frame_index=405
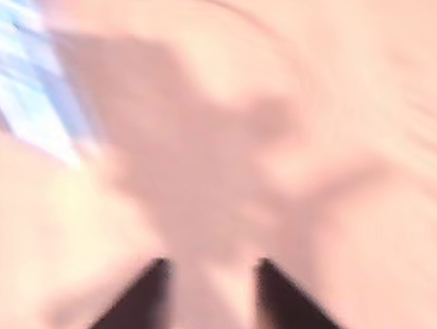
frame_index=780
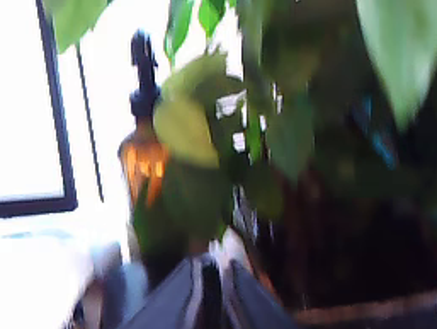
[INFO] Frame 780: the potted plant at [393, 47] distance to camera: 0.22 m.
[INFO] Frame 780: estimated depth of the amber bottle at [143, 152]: 0.57 m.
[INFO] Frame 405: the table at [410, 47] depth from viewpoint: 0.49 m.
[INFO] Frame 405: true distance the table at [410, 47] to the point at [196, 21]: 0.14 m.
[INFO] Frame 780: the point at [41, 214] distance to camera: 0.48 m.
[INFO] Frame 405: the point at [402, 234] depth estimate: 0.44 m.
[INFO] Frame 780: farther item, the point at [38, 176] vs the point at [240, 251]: The point at [240, 251].
